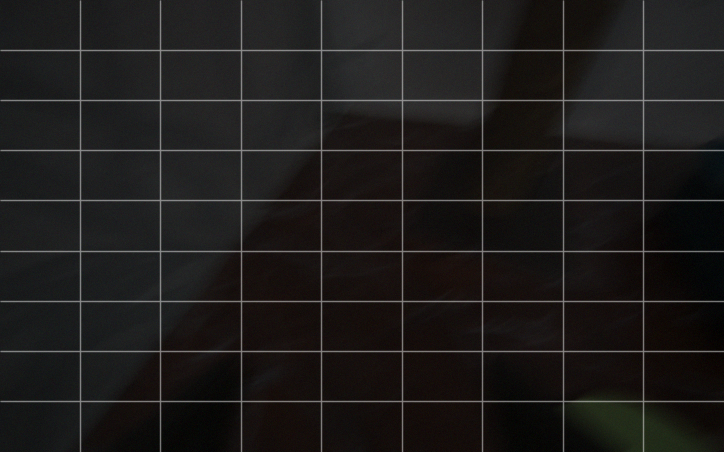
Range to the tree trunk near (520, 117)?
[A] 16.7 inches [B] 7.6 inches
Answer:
B
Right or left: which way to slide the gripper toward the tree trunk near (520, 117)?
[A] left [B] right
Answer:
B
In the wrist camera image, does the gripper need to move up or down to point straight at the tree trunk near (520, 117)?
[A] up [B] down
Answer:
A
